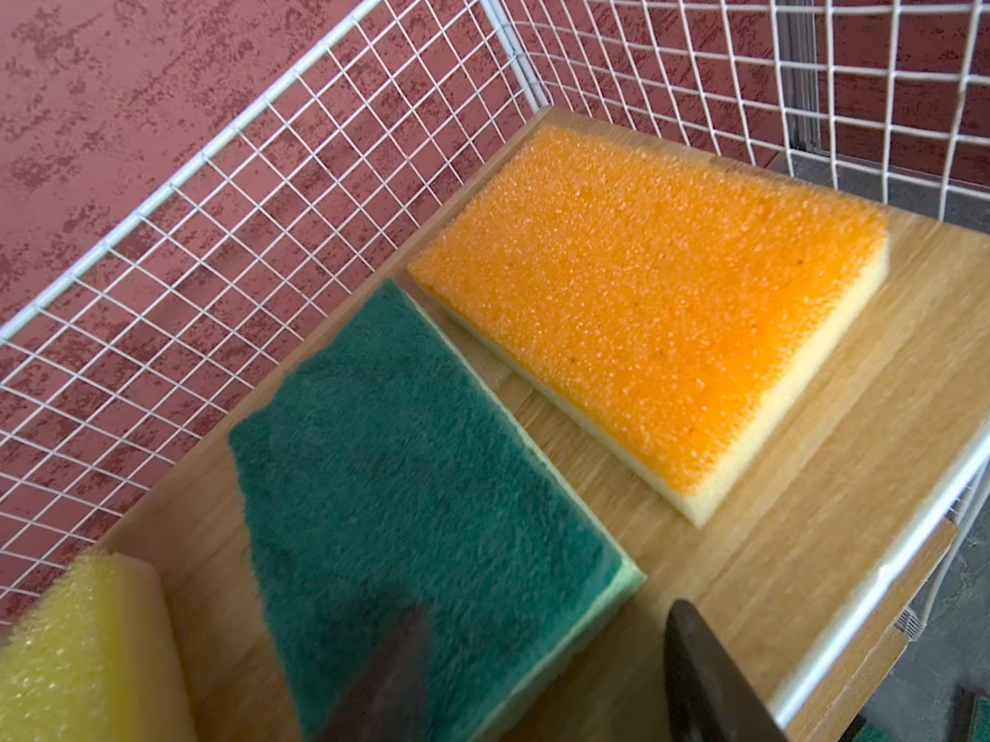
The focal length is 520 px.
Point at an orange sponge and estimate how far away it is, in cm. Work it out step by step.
Pixel: (645, 295)
Opposite edges: (552, 398), (748, 174)
Span in the image = √((748 - 552)² + (398 - 174)²) = 298 px
Actual span ≈ 7.0 cm
Distance from the camera = focal length × actual span / span in the image = 520 × 7.0 / 298 = 12.2 cm
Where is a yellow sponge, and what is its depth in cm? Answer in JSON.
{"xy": [55, 678], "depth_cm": 13.2}
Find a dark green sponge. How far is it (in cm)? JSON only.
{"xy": [405, 470], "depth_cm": 12.1}
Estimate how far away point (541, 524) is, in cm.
10.0
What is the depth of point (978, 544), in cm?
41.2
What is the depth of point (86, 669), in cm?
12.9
